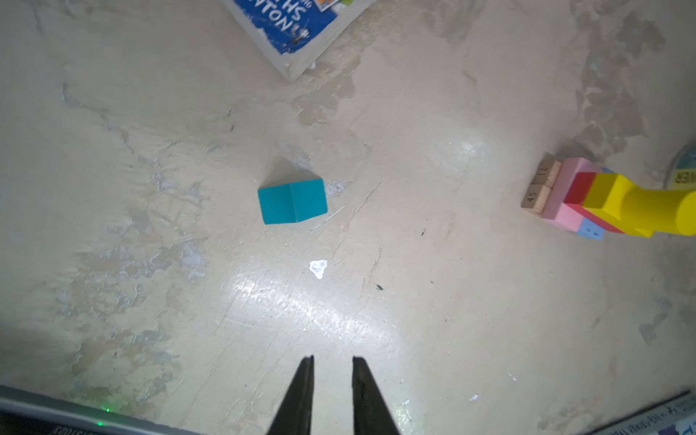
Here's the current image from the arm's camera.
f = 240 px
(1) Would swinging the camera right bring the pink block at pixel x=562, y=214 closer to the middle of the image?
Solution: Yes.
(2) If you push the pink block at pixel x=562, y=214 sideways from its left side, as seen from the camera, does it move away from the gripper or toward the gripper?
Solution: Away from the gripper.
